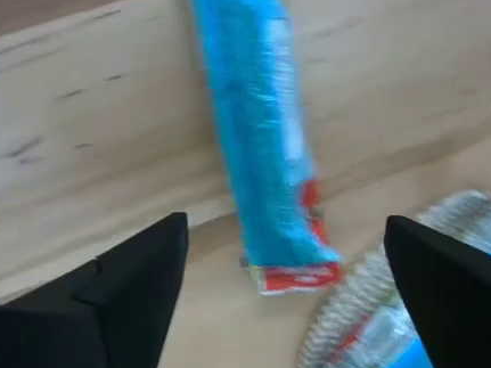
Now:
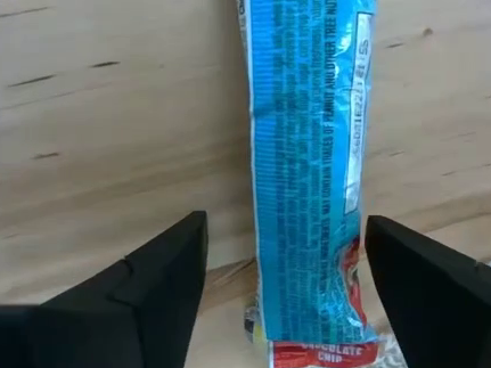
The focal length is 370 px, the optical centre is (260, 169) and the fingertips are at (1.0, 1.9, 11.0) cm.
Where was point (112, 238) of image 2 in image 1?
[139, 201]
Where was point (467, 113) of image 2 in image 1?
[398, 79]
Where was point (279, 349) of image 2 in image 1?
[269, 276]
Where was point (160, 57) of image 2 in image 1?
[150, 68]
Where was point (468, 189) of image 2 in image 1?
[414, 140]
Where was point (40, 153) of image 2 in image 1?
[77, 144]
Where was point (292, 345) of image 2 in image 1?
[278, 273]
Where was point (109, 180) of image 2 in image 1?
[129, 159]
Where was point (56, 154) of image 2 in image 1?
[88, 144]
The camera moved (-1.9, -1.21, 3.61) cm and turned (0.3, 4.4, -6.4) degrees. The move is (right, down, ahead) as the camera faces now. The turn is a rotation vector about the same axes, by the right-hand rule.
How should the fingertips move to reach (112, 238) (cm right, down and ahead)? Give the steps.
Same point in image 1: (139, 201)
Lens distortion: small
Without the rotation = (139, 201) rotated by (-0.3, -4.4, 6.4) degrees = (104, 188)
Disparity in y = 188 - 238 = -50 px
Pixels from centre = 188 - 169 = 19 px
Depth = (focal length · move down - pixels from centre · move ahead) / disparity = (370 · (-1.21) - 19 · 3.61) / (-50) = (-447.7 - 68.59) / (-50) = -516.29 / (-50) = 10.3 cm
Right of the camera = (x - centre x) · depth / focal length = (112 - 260) · 10.3 / 370 = -4.1 cm
Down from the camera = (y - centre y) · depth / focal length = (238 - 169) · 10.3 / 370 = 1.9 cm
From the fingertips = (right, down, depth) - fingertips = (-4.1, 1.9, 10.3) - (1.0, 1.9, 11.0) = (-5.1, 0.0, -0.7) cm
Between the fingers? no
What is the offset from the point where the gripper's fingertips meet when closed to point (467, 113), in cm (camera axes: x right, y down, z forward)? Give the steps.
Same point in image 1: (398, 79)
Lens distortion: small
Without the rotation = (398, 79) rotated by (-0.3, -4.4, 6.4) degrees = (375, 97)
Disparity in x = 375 - 467 = -92 px
Pixels from centre = 375 - 260 = 115 px
Depth = (focal length · move right - pixels from centre · move ahead) / disparity = (370 · (-1.9) - 115 · 3.61) / (-92) = (-703 - 415.15) / (-92) = -1118.15 / (-92) = 12.2 cm
Right of the camera = (x - centre x) · depth / focal length = (467 - 260) · 12.2 / 370 = 6.8 cm
Down from the camera = (y - centre y) · depth / focal length = (113 - 169) · 12.2 / 370 = -1.8 cm
From the fingertips = (right, down, depth) - fingertips = (6.8, -1.8, 12.2) - (1.0, 1.9, 11.0) = (5.8, -3.7, 1.2) cm
Between the fingers? no
